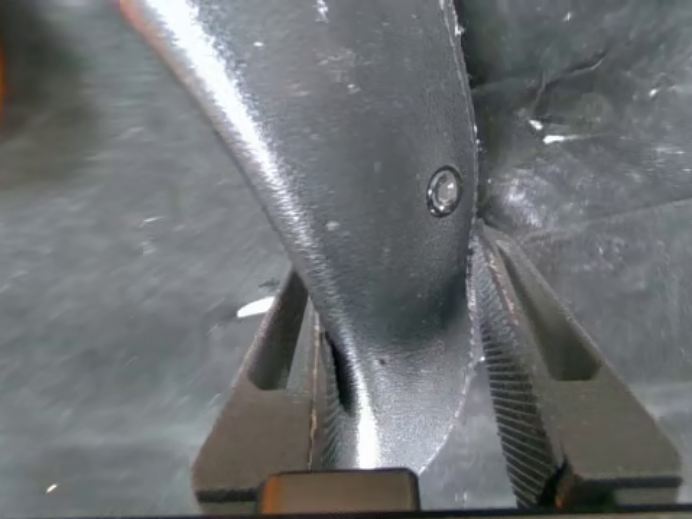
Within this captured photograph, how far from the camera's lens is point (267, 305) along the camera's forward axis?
0.566ft

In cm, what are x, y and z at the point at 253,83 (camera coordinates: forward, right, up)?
(6.2, -1.2, 2.3)

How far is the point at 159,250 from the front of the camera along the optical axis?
0.16 m

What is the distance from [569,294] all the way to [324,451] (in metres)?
0.13

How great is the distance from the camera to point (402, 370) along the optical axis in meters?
0.10

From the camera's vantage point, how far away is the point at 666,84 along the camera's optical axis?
0.13 metres

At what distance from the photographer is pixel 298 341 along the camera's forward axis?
86 mm

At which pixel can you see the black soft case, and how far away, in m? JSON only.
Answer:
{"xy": [361, 217], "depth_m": 0.078}

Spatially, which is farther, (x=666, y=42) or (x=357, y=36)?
(x=666, y=42)

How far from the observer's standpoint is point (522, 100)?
0.439 feet

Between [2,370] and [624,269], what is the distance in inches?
9.51

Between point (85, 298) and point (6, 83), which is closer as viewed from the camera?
point (6, 83)

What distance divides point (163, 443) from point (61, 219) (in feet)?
0.37

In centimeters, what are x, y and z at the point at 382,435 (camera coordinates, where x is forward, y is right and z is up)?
(10.0, 0.8, -3.8)

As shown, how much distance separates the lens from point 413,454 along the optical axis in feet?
0.36

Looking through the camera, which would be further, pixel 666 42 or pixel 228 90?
pixel 666 42

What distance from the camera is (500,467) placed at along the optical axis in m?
0.23

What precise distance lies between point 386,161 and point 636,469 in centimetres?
5.8
